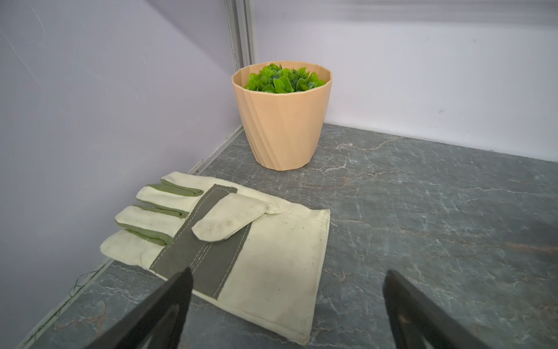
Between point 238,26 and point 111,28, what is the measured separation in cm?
24.0

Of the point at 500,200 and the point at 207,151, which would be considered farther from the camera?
the point at 207,151

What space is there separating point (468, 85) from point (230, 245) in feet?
1.487

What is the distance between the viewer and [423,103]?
14.79 inches

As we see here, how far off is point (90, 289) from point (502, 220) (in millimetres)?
470

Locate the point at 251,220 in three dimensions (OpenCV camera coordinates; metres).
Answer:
(-0.036, 0.055, 0.237)

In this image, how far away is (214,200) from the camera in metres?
0.260

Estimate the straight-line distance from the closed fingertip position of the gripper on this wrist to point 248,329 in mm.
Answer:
110

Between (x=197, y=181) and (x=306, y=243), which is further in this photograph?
(x=197, y=181)

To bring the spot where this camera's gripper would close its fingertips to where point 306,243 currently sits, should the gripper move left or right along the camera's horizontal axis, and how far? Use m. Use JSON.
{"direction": "right", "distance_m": 0.029}

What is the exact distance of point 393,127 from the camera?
16.47 inches

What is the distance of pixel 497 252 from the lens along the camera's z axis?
0.703ft

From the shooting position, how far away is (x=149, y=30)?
25.4 cm

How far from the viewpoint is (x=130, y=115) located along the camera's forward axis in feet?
0.826

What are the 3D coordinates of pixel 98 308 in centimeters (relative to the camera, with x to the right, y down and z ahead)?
(-17.1, 11.9, 18.2)

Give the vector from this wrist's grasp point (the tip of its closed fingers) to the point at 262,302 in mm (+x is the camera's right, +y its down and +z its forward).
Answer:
(-17, 60, 82)

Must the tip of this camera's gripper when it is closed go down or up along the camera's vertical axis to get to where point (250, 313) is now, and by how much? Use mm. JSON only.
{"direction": "down", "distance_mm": 66}

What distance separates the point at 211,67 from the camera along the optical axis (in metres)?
0.365

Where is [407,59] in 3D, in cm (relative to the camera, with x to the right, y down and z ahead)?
(22.5, -18.8, 34.8)

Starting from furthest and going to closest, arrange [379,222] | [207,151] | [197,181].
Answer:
1. [207,151]
2. [197,181]
3. [379,222]

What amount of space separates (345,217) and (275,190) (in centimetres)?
10.2

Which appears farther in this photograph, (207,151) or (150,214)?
(207,151)

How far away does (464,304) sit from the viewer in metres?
0.179

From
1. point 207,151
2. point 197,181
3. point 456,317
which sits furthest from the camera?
point 207,151

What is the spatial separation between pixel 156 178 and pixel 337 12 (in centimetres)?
40.4

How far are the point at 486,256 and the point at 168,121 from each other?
0.439 m

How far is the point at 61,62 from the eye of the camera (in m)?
0.186
